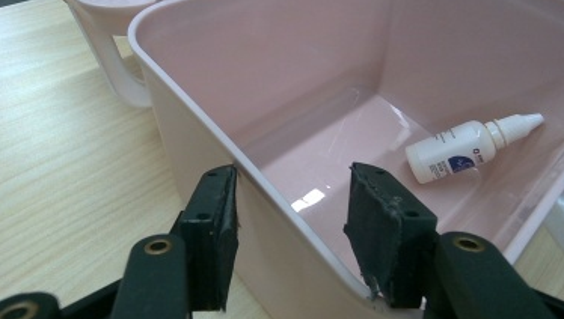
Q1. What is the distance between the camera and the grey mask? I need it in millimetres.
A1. The camera can't see the grey mask from here.

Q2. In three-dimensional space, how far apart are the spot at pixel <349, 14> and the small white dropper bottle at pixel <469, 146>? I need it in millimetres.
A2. 130 millimeters

